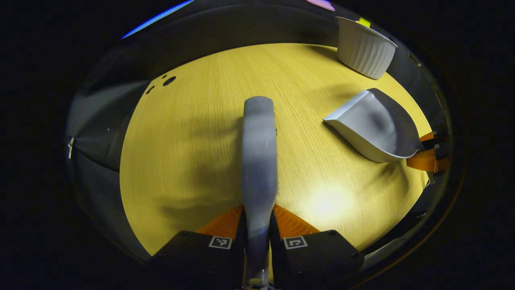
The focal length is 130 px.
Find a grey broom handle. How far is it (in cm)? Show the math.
Location: (259, 161)
Edges: (242, 193), (277, 193)
Size in the image = 277 − 242 = 35 px
Actual size ≈ 3.5 cm
Distance from the camera = focal length × actual size ÷ size in the image = 130 × 3.5 ÷ 35 = 13.0 cm
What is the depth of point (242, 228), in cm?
9.0
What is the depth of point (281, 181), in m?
0.164
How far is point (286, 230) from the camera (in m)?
0.083
